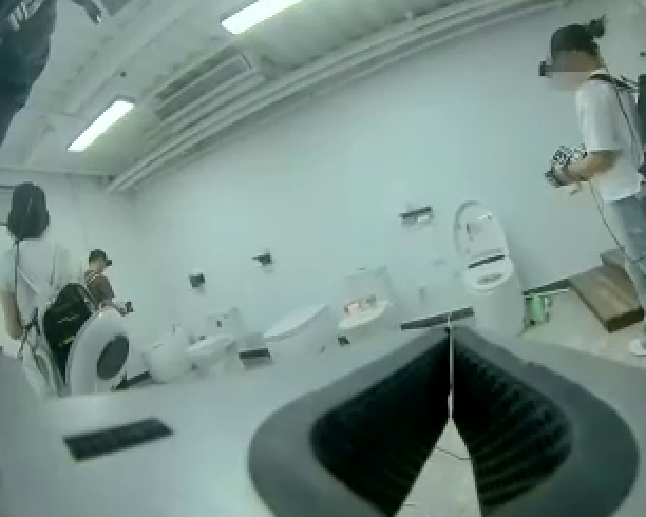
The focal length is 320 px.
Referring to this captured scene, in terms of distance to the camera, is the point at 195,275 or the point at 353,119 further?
the point at 195,275

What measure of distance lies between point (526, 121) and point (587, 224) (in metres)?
1.08

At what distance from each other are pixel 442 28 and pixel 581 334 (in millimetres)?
2663

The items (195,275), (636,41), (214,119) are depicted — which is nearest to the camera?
(636,41)

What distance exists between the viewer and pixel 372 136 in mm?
2916

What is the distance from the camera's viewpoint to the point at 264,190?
3.64 meters

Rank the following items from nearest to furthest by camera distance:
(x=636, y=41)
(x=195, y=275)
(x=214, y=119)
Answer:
(x=636, y=41) → (x=214, y=119) → (x=195, y=275)

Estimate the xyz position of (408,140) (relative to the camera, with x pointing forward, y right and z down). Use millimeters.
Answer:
(2745, 743, -1080)

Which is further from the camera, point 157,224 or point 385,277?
point 157,224

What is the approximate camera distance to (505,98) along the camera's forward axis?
222.0 cm

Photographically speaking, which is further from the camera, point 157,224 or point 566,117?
point 157,224

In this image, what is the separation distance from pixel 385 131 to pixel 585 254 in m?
2.19

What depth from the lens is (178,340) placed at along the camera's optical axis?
430.1cm

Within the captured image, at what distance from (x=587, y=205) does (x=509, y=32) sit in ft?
5.89

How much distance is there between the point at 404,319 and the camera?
3083mm

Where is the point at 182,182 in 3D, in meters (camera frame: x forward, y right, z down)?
(4.299, -1.870, -0.911)

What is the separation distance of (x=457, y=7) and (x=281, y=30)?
1.56 m

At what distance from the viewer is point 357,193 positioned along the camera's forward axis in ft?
10.13

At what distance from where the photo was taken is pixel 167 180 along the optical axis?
174.98 inches

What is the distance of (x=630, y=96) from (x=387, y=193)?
230.5 centimetres

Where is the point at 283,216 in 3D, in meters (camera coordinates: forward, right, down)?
(3.563, -0.422, -0.439)

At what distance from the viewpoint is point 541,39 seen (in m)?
1.93

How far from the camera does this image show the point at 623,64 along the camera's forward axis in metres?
1.59
